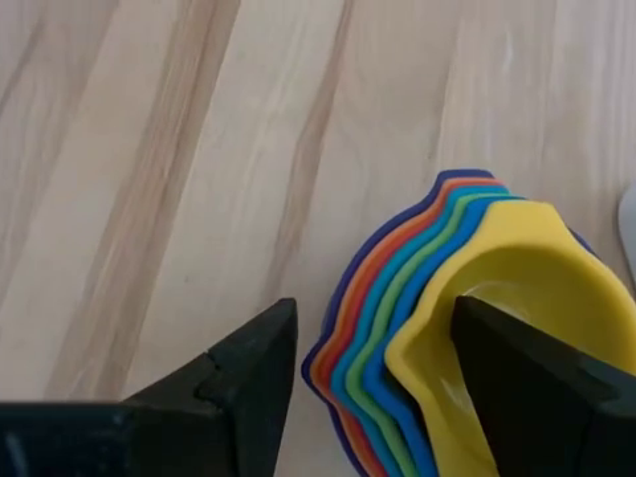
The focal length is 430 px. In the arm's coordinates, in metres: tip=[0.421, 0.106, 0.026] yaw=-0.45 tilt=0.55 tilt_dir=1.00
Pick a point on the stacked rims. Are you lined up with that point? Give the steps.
Stacked rims: at (351, 365)
Where the gripper would land: (374, 313)
Error right in the picture ~ -0.006 m
Error up in the picture ~ -0.012 m
Picture right, in the arm's axes = (cos(yaw), sin(yaw)) = (cos(-0.45), sin(-0.45)) = (0.900, -0.435)
Picture up, in the arm's axes = (-sin(yaw), cos(yaw)) = (0.435, 0.900)
Move = error right * picture right + error up * picture up = -0.006 * (0.900, -0.435) + (-0.012) * (0.435, 0.900) = (-0.011, -0.008) m
Target = tip + move = (0.421, 0.106) + (-0.011, -0.008) = (0.410, 0.098) m
Length of the move = sqrt((-0.011)**2 + (-0.008)**2) = 0.014 m
Lined up (within 0.02 m)? 0.014 < 0.02, so yes
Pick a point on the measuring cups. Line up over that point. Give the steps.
Measuring cups: at (546, 289)
Where the gripper would land: (374, 313)
Error right in the picture ~ 0.044 m
Error up in the picture ~ 0.007 m
Picture right, in the arm's axes = (cos(yaw), sin(yaw)) = (cos(-0.45), sin(-0.45)) = (0.900, -0.435)
Picture up, in the arm's axes = (-sin(yaw), cos(yaw)) = (0.435, 0.900)
Move = error right * picture right + error up * picture up = 0.044 * (0.900, -0.435) + 0.007 * (0.435, 0.900) = (0.043, -0.013) m
Target = tip + move = (0.421, 0.106) + (0.043, -0.013) = (0.464, 0.093) m
Length of the move = sqrt(0.043**2 + (-0.013)**2) = 0.045 m
Lined up before the move (within 0.02 m)? 0.045 >= 0.02, so no
